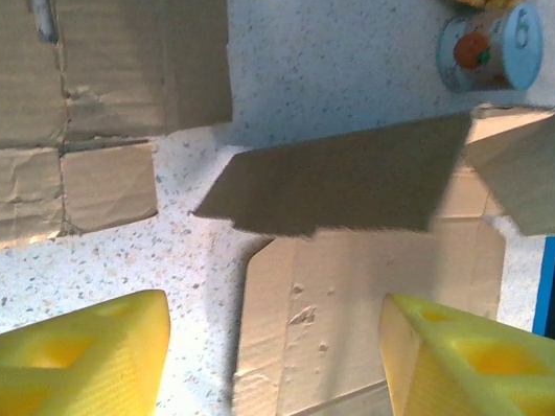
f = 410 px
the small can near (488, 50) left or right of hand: Right
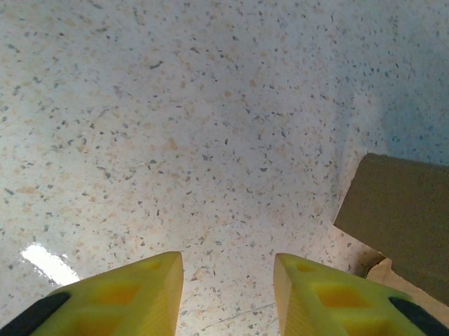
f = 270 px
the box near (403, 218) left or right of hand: Right
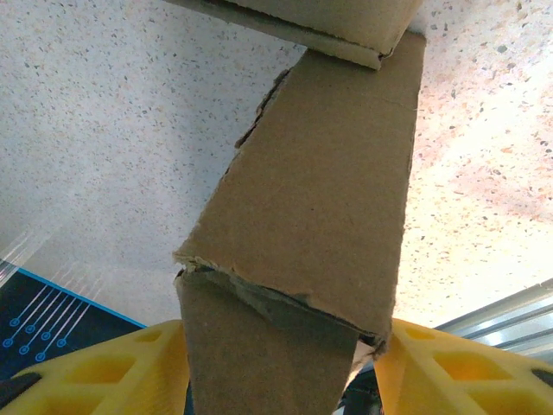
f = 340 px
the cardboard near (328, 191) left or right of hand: Right
